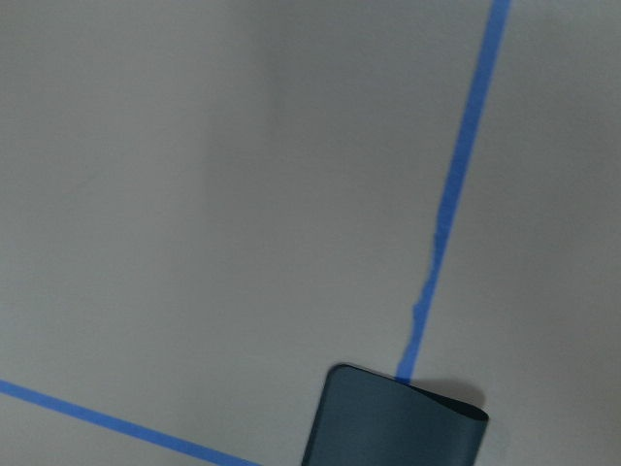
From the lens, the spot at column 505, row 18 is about 9.8 in away.
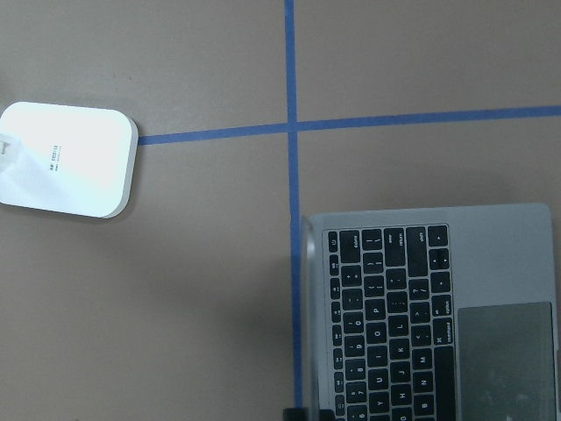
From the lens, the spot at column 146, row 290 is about 17.5 in away.
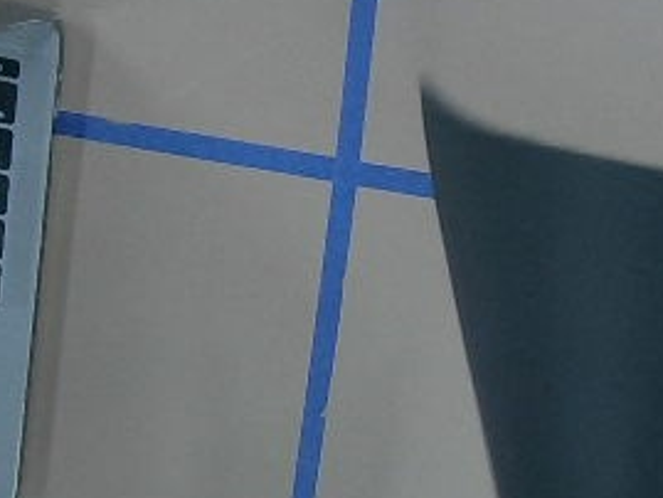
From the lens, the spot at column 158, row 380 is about 19.9 in away.
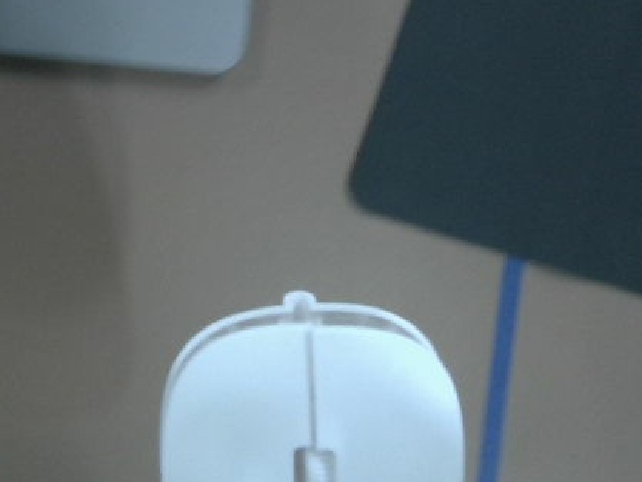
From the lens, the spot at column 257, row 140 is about 10.4 in away.
